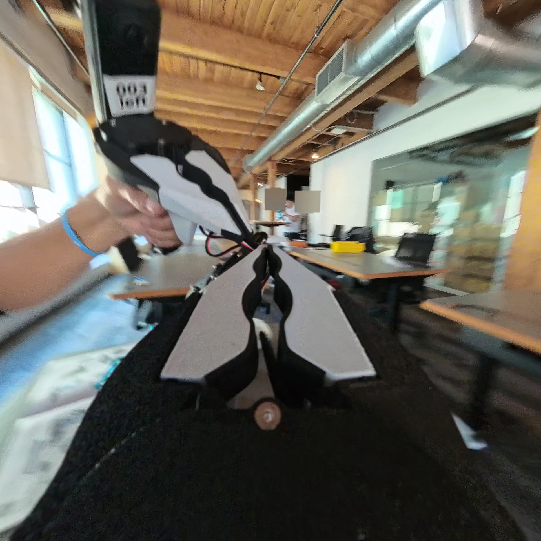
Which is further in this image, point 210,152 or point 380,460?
point 210,152

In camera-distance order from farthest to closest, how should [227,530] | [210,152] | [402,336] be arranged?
[402,336] → [210,152] → [227,530]

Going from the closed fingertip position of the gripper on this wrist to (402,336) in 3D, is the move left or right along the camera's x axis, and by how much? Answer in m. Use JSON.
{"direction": "right", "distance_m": 1.272}

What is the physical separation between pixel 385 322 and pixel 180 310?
2.531 metres

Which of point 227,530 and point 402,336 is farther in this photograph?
point 402,336

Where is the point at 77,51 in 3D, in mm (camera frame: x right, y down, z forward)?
(-2670, -3032, 3137)

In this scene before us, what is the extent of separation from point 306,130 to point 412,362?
5.595 meters

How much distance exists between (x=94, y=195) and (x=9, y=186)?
3.617m

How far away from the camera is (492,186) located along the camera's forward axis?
315.3 centimetres

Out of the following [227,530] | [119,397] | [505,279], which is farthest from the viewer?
[505,279]

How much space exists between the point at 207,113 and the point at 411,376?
5553mm

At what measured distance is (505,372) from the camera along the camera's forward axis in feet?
5.521

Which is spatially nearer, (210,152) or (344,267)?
(210,152)

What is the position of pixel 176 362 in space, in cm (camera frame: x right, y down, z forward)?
(-2.8, 2.7, 6.7)

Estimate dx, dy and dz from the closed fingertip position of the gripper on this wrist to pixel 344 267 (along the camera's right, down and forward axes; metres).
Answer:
(0.542, -0.008, 1.501)

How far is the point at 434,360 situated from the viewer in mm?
1814

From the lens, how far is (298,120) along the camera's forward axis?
3.981 m

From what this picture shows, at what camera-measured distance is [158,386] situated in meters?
0.061

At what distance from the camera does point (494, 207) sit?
123.09 inches

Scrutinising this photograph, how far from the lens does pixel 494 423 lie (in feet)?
4.094

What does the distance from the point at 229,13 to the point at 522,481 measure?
4524 mm

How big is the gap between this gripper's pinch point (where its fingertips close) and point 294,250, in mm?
2467

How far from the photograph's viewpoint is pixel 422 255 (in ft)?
6.871

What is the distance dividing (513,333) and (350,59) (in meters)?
3.203

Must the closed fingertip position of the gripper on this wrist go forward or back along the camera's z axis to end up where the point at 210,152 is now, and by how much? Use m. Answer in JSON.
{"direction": "forward", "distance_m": 0.053}

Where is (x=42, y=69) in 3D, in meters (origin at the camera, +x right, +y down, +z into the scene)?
(-2.714, -2.389, 2.697)

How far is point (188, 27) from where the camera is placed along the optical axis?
2.746 metres
